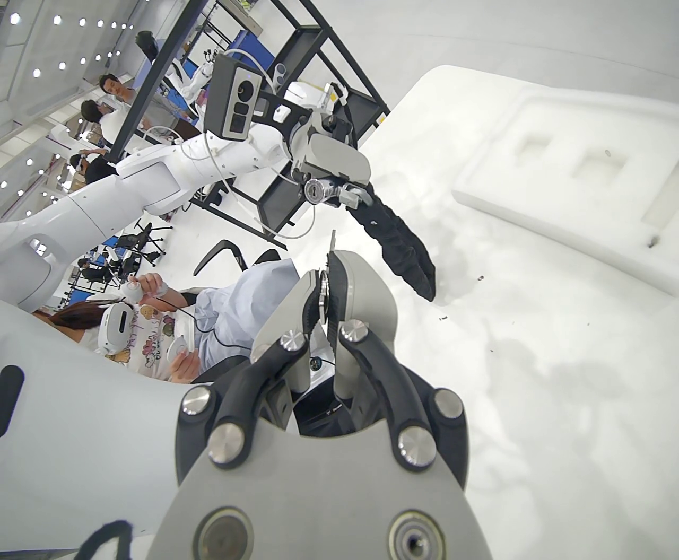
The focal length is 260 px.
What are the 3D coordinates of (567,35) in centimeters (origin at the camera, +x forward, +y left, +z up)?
(97.1, -101.1, 98.3)

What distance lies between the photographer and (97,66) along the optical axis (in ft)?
14.695

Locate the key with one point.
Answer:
[332, 245]

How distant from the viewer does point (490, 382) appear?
1.059 feet

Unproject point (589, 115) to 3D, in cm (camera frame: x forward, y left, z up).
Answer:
(31.9, -35.3, 20.2)

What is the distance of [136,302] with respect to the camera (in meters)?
0.793

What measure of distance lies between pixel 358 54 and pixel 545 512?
2.754m

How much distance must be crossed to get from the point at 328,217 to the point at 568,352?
21.07 inches

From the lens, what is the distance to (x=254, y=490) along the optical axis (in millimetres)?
49

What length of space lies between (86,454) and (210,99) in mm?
401

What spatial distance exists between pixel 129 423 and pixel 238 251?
845 millimetres

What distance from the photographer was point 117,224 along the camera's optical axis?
1.350 feet

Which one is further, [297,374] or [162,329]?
[162,329]

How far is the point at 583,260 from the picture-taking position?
0.993 feet

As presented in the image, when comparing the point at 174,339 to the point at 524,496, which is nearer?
the point at 524,496

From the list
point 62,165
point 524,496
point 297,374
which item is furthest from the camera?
point 62,165

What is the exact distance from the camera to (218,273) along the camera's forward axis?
239.3cm

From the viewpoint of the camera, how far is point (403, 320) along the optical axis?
1.428 ft
